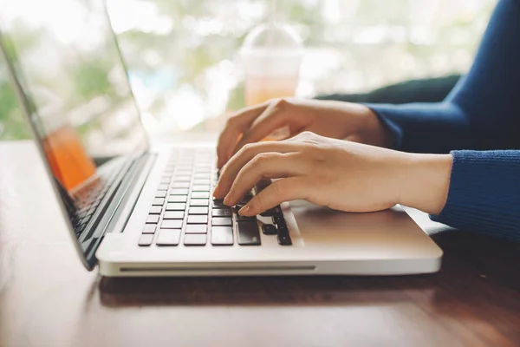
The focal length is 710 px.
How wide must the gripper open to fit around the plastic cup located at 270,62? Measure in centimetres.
From the image, the width of the plastic cup located at 270,62 is estimated at 10.0cm.
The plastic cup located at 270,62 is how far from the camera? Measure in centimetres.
The plastic cup located at 270,62 is at a depth of 88.0cm.
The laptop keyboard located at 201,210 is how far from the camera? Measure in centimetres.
Relative to the camera, the laptop keyboard located at 201,210 sits at a depth of 56.2cm.
